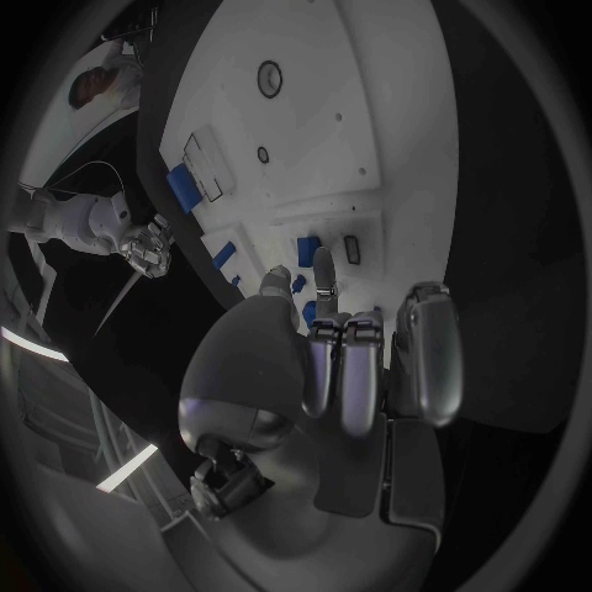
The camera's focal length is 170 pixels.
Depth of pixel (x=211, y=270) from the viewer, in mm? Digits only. 459
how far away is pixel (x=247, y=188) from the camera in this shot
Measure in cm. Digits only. 16.7
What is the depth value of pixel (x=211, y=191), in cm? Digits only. 17.3
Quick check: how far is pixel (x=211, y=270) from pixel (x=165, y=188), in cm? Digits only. 22.8
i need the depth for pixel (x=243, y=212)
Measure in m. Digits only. 0.199
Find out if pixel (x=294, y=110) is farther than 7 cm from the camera yep
